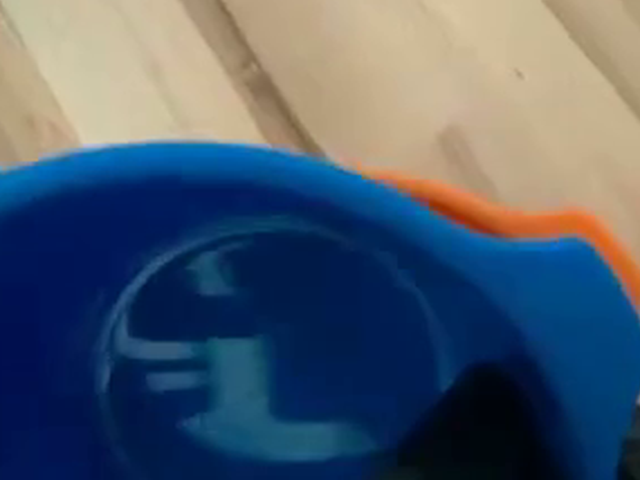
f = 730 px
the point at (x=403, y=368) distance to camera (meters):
0.120
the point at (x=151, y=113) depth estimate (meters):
0.195
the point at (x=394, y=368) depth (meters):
0.120
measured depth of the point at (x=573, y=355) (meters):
0.078
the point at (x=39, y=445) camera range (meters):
0.120
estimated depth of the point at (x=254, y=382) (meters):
0.125
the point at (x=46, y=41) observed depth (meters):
0.213
